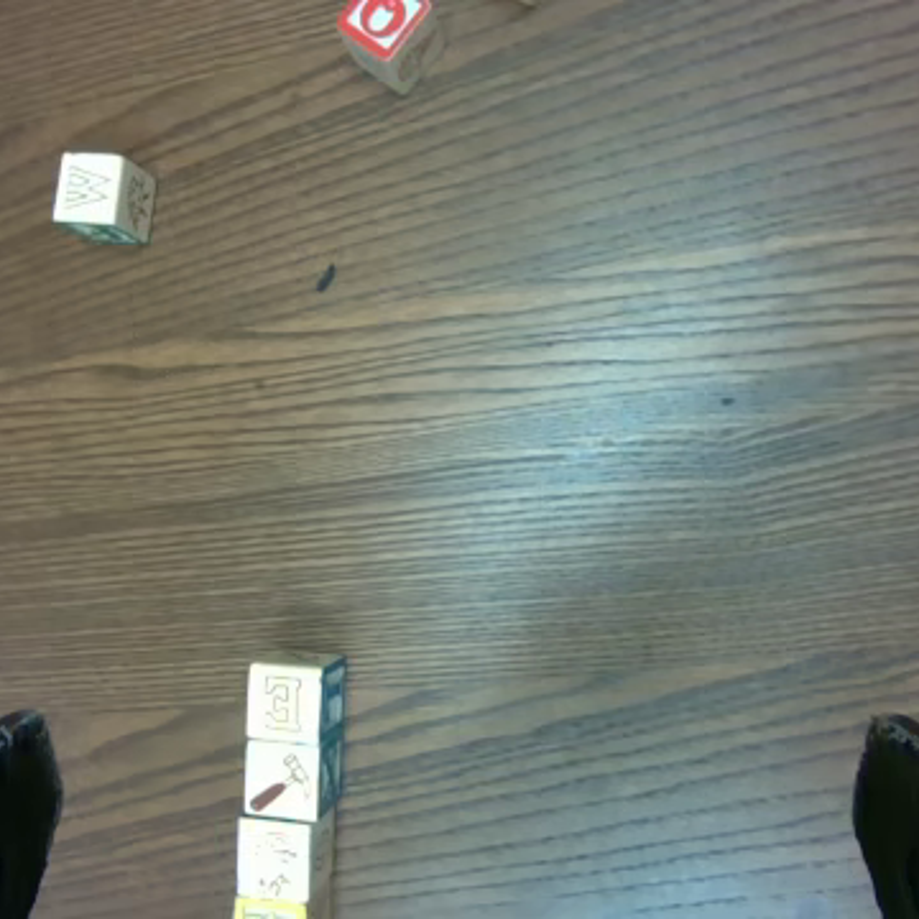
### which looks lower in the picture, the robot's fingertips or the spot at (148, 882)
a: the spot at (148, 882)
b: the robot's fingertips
a: the spot at (148, 882)

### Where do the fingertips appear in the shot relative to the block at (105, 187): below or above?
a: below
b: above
a: below

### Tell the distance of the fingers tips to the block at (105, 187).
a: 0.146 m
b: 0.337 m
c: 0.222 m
b: 0.337 m

